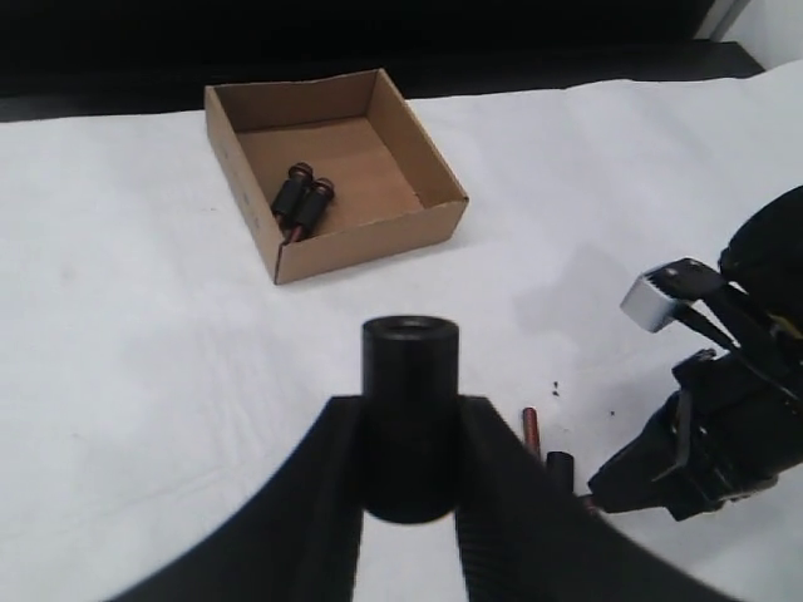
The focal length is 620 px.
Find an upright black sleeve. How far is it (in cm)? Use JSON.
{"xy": [410, 406], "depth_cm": 10.7}
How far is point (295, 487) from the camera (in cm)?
8.3
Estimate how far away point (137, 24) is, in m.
0.501
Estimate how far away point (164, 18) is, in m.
0.507
